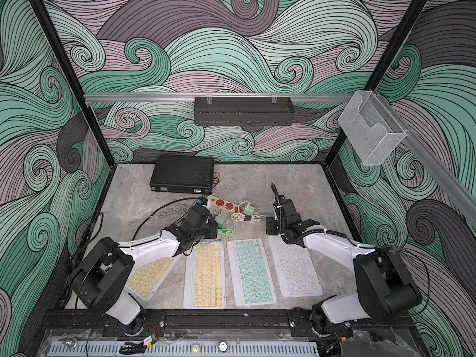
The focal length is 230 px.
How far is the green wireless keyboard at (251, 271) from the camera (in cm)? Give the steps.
Edges: (232, 274), (270, 268)
Physical size ≈ 14.8 cm
Size in the image = sqrt((270 - 232)^2 + (274 - 268)^2) = 38 px
Depth = focal length * physical size / size in the image = 230 * 14.8 / 38 = 89.6 cm
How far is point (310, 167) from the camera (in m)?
1.218
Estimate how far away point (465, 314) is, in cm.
60.5
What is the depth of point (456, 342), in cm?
62.7
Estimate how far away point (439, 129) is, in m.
0.670
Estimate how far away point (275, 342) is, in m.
0.715
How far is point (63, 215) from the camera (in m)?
0.879
